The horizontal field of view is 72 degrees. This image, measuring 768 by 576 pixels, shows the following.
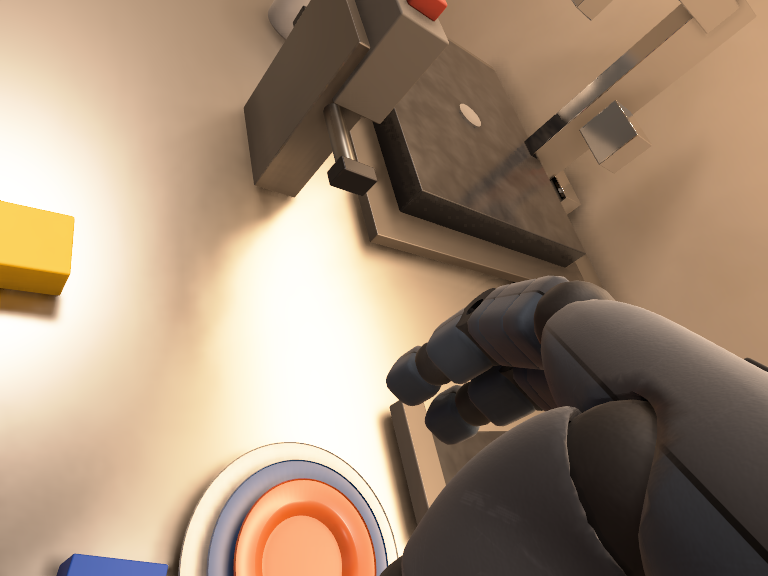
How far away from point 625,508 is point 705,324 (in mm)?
960

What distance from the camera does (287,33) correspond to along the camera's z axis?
0.743 meters

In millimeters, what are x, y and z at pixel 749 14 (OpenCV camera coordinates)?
(547, -409, 794)

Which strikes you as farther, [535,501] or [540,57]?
[540,57]

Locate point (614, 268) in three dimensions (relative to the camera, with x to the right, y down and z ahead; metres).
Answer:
(0.441, -0.037, 1.014)

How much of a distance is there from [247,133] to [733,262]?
780 mm

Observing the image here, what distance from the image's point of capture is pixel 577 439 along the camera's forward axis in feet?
0.229

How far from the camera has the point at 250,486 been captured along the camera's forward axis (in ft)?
1.193

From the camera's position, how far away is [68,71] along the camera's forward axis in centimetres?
47.8

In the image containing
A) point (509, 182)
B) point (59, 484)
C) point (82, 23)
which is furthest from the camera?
point (509, 182)

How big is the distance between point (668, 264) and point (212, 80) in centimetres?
79.9

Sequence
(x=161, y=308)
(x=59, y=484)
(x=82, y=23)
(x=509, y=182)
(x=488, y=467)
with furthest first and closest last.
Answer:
(x=509, y=182)
(x=82, y=23)
(x=161, y=308)
(x=59, y=484)
(x=488, y=467)

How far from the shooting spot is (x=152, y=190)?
0.467 m

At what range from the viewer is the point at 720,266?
87.5 centimetres

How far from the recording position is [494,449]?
0.251 feet

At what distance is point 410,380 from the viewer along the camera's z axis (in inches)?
6.75

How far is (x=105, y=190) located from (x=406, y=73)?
0.274 m

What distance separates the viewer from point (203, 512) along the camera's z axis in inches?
13.41

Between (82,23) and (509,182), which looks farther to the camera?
(509,182)

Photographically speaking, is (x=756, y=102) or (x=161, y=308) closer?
(x=161, y=308)

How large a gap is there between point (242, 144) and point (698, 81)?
0.837m

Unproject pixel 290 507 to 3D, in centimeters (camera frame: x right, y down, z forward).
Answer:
(-6.5, 15.3, 37.1)

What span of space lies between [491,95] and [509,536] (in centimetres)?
103.0
